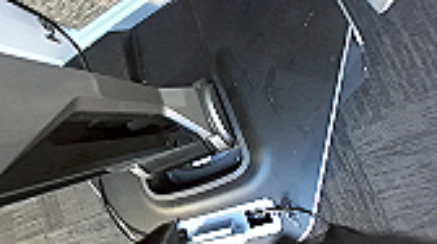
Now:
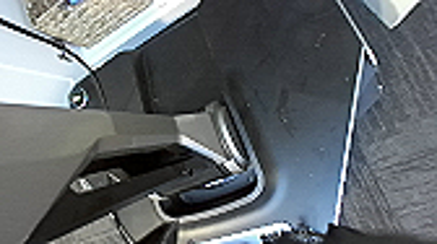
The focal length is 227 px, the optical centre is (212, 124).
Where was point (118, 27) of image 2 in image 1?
[108, 8]
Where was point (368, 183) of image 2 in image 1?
[352, 167]
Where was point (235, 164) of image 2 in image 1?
[221, 141]
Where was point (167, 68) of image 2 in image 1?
[157, 48]
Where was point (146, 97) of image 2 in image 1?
[136, 77]
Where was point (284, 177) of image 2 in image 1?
[269, 155]
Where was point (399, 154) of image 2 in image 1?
[383, 139]
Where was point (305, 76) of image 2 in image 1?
[293, 56]
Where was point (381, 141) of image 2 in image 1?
[366, 126]
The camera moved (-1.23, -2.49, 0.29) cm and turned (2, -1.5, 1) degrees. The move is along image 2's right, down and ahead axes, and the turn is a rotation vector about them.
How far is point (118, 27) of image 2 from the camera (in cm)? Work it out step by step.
Match in image 1: (108, 8)
Lens distortion: small
Without the rotation = (108, 8) rotated by (-2, 1.5, -1) degrees = (115, 21)
Disparity in y = 21 - 27 = -6 px, too small to triangulate
Depth by eye ≈ 77.4 cm
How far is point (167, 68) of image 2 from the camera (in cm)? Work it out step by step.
Match in image 1: (157, 48)
Lens distortion: small
Without the rotation = (157, 48) rotated by (-2, 1.5, -1) degrees = (163, 58)
Disparity in y = 58 - 68 = -10 px
Pixels from centre = 58 - 124 = -66 px
Depth = (focal length * move down - pixels from centre * move ahead) / disparity = (227 * (-2.49) - (-66) * 0.29) / (-10) = (-565.23 - (-19.14)) / (-10) = -546.09 / (-10) = 54.6 cm
